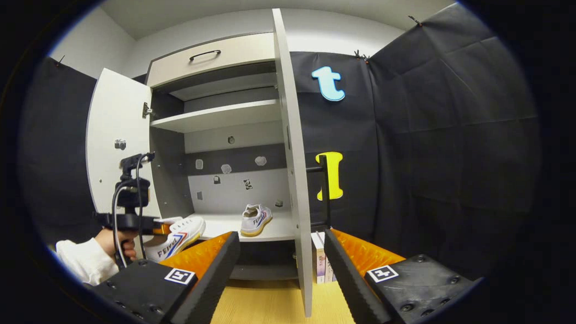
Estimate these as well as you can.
Q1. Give the 3D distance separating the point at (377, 217) and the point at (219, 232).
Options: 69.3cm | 101.7cm
A1. 101.7cm

Q2. Tell me which of the point at (420, 211) and the point at (329, 183) is more distant from the lens.
Options: the point at (420, 211) | the point at (329, 183)
A2. the point at (329, 183)

Q3. Please tell me the depth of the point at (168, 42) as seen from the camera.
Options: 92.3cm | 845.1cm | 403.9cm | 193.1cm
A3. 92.3cm

Q4. How far into the scene is the point at (219, 232), counting from the camera?
Options: 255.5cm | 53.4cm | 116.8cm | 24.4cm
A4. 53.4cm

Q5. What distance separates the point at (377, 217) from the camera?
Options: 65.1cm | 106.0cm | 172.8cm | 40.0cm
A5. 106.0cm

